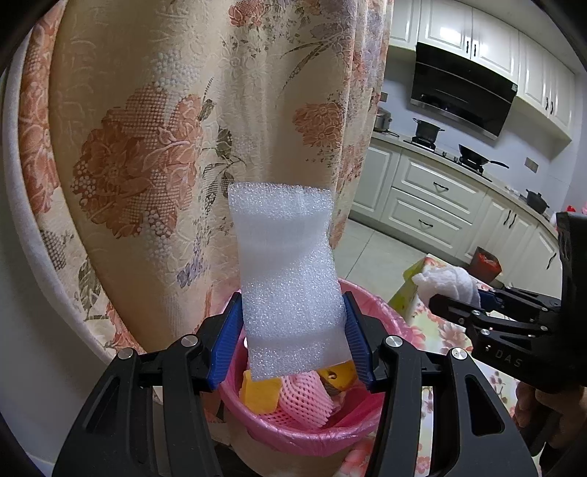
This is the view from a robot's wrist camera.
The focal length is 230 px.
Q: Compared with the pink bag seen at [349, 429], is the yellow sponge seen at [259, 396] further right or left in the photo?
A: left
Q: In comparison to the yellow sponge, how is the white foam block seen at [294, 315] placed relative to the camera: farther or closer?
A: closer
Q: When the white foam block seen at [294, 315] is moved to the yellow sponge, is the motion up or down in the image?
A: down
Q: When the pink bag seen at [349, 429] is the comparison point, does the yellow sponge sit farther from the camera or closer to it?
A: farther
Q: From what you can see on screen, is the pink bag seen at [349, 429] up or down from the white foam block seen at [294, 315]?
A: down
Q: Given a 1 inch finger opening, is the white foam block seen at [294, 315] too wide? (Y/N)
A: Y.
